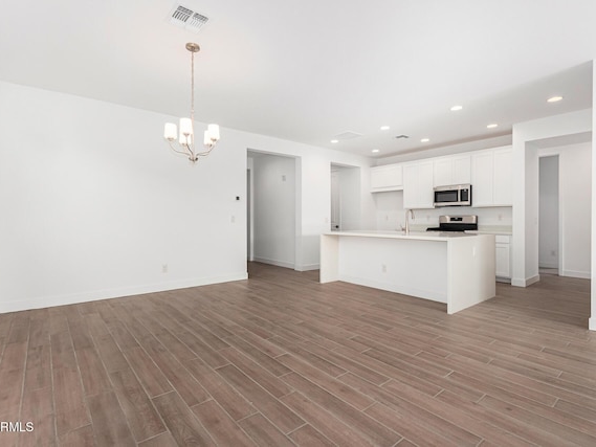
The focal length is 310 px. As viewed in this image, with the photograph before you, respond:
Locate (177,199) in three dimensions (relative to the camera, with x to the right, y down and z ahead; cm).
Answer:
(-189, -38, 479)

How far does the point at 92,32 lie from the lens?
8.49 feet

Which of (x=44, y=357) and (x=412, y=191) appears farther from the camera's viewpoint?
(x=412, y=191)

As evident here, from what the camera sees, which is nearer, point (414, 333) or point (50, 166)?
point (414, 333)

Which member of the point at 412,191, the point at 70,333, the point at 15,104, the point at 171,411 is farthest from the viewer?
the point at 412,191

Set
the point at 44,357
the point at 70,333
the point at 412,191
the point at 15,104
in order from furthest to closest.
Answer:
the point at 412,191 → the point at 15,104 → the point at 70,333 → the point at 44,357

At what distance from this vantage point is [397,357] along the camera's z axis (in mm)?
2436

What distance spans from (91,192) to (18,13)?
219cm

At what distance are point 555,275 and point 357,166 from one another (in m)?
4.59

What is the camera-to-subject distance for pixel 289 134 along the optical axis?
19.0ft

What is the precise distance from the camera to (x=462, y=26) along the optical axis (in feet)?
8.26

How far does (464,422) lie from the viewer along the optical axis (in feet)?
5.42

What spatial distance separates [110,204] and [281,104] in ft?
8.96

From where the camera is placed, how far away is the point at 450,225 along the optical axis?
650 centimetres

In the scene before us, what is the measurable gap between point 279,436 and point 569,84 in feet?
15.4

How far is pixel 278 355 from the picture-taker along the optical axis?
8.07ft

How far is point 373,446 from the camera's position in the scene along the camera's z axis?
4.81ft

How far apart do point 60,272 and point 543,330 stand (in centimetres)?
549

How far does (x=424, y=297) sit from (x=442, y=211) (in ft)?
10.4

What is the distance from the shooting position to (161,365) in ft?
7.49

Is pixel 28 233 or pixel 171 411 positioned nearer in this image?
pixel 171 411

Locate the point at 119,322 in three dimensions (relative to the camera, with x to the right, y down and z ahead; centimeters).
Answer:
(-187, 105, 321)

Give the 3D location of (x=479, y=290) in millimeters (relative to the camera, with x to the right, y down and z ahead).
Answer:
(2382, 881, 4074)
